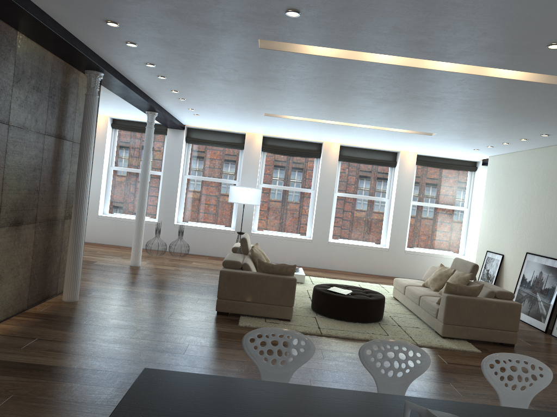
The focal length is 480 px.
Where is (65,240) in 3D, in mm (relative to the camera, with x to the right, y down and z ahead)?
(-2785, 423, 6310)

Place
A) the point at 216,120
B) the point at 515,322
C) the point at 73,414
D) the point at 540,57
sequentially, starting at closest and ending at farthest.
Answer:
1. the point at 73,414
2. the point at 540,57
3. the point at 515,322
4. the point at 216,120

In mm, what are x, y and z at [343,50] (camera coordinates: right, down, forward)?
(619, -1505, 4595)

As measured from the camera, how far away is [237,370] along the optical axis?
4.40 m

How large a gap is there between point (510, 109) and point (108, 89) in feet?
18.0

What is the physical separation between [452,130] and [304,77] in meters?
3.37

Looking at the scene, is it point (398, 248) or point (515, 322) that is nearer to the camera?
point (515, 322)

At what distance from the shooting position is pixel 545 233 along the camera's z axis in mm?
8028

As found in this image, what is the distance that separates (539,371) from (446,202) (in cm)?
942

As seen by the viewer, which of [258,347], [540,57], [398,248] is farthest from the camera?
[398,248]

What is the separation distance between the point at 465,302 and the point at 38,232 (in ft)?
17.4

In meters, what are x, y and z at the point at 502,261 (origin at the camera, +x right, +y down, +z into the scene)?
(4.35, 1.04, 9.37)

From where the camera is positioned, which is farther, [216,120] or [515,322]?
[216,120]

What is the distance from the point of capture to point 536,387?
2.85 meters

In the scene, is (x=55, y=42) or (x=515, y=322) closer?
(x=55, y=42)

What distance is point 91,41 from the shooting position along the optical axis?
5.02 metres

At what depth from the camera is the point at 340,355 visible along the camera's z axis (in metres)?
5.15

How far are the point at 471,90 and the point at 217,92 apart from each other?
3.42 m

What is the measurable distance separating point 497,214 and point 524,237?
117cm

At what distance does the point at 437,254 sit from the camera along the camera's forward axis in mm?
11516

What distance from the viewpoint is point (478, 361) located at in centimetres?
551

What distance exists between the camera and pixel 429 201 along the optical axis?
11.9 m

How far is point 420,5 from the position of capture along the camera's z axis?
10.5ft
